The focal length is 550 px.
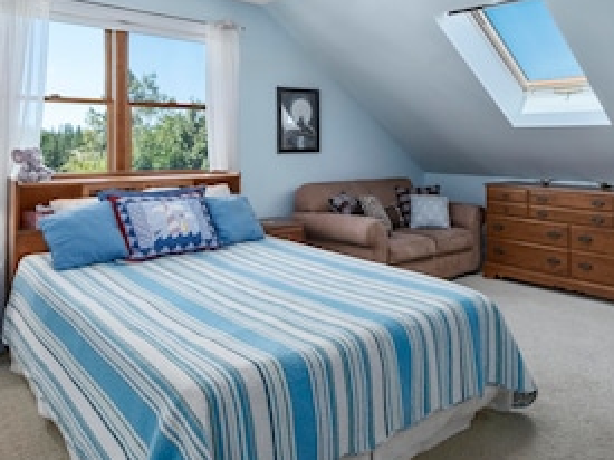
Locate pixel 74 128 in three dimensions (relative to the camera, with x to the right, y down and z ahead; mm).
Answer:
(-1643, -742, 3806)

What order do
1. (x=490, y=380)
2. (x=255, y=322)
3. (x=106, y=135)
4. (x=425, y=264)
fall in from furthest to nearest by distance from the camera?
(x=425, y=264) > (x=106, y=135) > (x=490, y=380) > (x=255, y=322)

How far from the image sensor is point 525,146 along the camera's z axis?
477 centimetres

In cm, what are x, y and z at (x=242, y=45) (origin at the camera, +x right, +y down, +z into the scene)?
(-56, -161, 452)

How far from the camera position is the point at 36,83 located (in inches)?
136

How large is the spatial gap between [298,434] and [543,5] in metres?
3.22

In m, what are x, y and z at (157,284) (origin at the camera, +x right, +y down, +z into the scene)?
(-0.69, 0.23, 2.61)

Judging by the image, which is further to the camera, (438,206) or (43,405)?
(438,206)

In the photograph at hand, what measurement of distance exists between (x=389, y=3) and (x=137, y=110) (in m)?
2.07

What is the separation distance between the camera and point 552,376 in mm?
3180

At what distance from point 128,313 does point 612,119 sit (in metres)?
3.63

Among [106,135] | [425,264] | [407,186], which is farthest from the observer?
[407,186]

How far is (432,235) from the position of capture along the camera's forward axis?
16.3 ft

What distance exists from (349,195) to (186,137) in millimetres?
1625

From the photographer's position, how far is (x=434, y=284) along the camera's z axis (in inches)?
103

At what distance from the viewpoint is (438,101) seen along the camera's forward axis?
187 inches

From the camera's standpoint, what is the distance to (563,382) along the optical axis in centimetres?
310

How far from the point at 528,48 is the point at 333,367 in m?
3.39

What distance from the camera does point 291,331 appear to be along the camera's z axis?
2021 millimetres

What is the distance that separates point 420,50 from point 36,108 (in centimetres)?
285

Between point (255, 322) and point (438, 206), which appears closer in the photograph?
point (255, 322)

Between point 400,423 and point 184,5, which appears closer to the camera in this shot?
point 400,423

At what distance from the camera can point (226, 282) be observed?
104 inches
